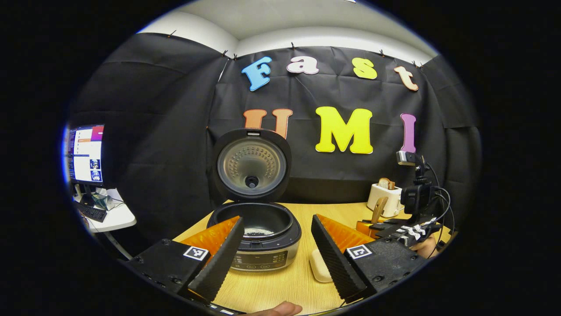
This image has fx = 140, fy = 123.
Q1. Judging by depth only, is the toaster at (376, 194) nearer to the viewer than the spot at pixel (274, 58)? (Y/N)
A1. Y

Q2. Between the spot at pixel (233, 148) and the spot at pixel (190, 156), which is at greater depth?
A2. the spot at pixel (190, 156)

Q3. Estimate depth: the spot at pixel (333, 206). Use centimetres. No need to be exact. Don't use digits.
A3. sixty-six centimetres

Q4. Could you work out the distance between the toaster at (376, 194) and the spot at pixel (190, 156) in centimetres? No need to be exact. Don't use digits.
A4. one hundred six centimetres

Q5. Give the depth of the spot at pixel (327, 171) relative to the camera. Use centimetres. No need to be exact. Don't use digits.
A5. sixty-eight centimetres

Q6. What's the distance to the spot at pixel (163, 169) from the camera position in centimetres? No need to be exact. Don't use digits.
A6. fifty-eight centimetres

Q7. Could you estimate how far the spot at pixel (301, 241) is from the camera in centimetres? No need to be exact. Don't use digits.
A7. thirty-six centimetres

